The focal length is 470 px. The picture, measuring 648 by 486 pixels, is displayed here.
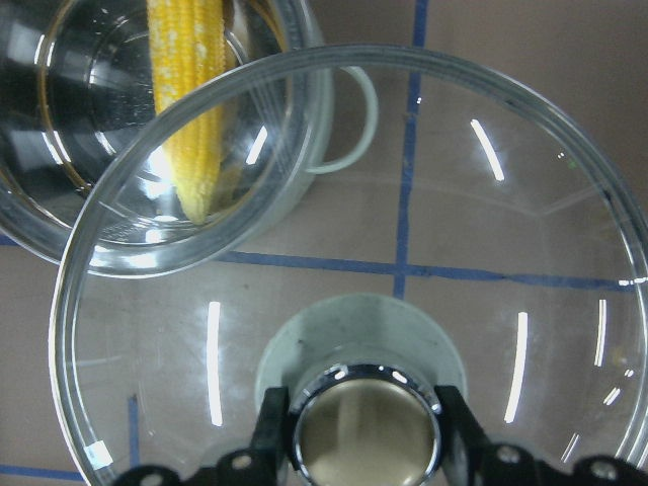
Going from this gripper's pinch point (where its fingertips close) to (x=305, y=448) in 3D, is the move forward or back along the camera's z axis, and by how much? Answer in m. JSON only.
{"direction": "back", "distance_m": 0.040}

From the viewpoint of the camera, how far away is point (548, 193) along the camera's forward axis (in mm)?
402

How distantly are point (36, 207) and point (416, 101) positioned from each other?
29.6cm

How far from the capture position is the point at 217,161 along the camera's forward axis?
0.315 m

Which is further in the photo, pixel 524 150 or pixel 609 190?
pixel 524 150

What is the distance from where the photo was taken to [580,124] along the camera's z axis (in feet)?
1.283

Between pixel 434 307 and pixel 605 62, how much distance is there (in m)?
0.249

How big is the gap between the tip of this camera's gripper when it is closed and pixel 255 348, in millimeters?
295

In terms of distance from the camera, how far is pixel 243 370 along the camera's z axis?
44.4 cm

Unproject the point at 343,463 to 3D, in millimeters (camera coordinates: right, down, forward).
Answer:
(3, 56, 118)

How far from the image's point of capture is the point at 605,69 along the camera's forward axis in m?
0.383

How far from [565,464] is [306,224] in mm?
334

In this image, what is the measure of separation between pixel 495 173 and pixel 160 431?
1.308 ft

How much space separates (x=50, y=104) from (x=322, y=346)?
1.095 feet

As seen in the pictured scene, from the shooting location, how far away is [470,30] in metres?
0.384

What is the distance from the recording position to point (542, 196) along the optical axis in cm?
40.3

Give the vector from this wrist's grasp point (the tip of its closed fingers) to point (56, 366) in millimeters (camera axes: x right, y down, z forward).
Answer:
(-116, -12, 20)

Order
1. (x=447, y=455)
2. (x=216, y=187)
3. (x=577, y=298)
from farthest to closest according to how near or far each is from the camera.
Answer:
(x=577, y=298)
(x=216, y=187)
(x=447, y=455)

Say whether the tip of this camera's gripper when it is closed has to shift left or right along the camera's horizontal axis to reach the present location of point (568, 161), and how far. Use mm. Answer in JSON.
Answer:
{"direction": "right", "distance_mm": 80}

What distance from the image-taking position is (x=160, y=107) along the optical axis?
314mm

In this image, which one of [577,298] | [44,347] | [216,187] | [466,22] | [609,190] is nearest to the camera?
[609,190]

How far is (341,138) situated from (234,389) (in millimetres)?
256

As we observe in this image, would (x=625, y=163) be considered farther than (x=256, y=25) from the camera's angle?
Yes

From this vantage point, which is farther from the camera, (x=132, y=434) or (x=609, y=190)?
(x=132, y=434)

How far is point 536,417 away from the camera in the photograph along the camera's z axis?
17.21 inches

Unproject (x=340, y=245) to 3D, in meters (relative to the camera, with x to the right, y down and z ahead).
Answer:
(0.009, 0.005, 0.419)

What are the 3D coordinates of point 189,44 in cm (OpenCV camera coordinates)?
(-9.1, -12.7, 30.4)
